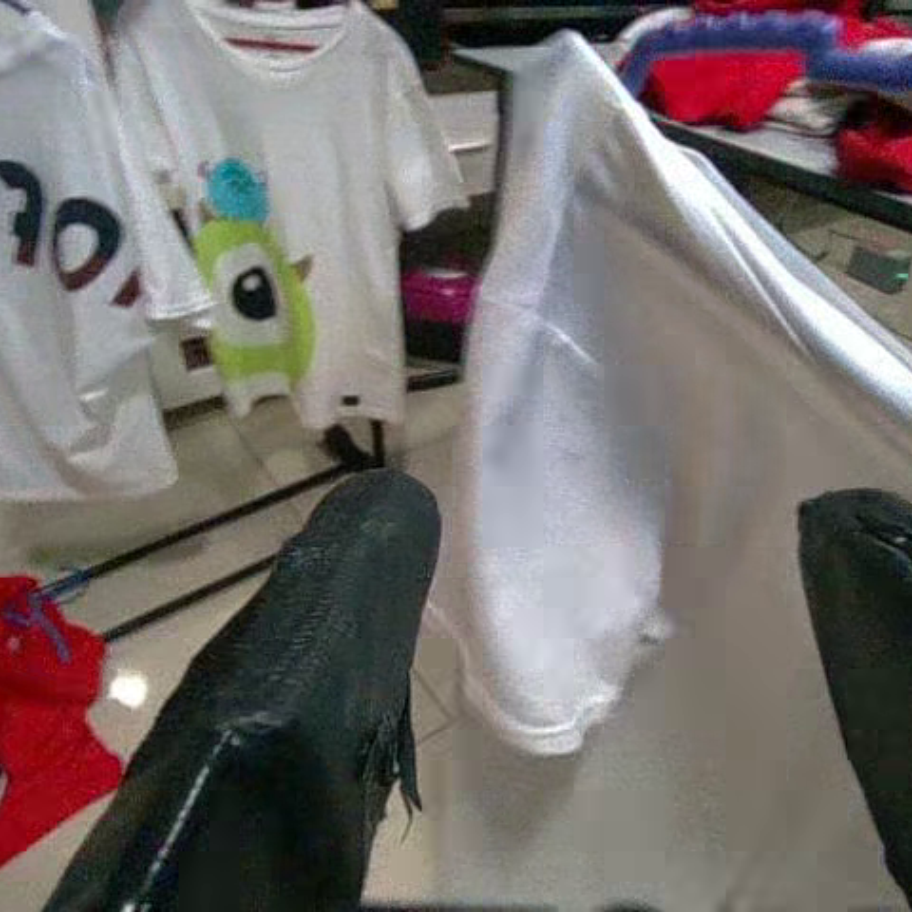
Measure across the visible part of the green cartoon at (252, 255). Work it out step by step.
Actual size ~ 27.8 cm
Endpoints: (237, 160), (271, 372)
Size in pixels = sqrt((271 - 237)**2 + (372 - 160)**2) = 215 px
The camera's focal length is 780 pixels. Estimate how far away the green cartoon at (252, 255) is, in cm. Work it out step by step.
Distance = focal length * actual size / size in pixels = 780 * 27.8 / 215 = 100.9 cm
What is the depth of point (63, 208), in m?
0.72
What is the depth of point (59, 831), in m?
0.83
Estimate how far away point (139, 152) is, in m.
0.71
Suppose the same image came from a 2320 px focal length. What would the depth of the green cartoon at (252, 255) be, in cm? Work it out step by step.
Distance = focal length * actual size / size in pixels = 2320 * 27.8 / 215 = 300.0 cm
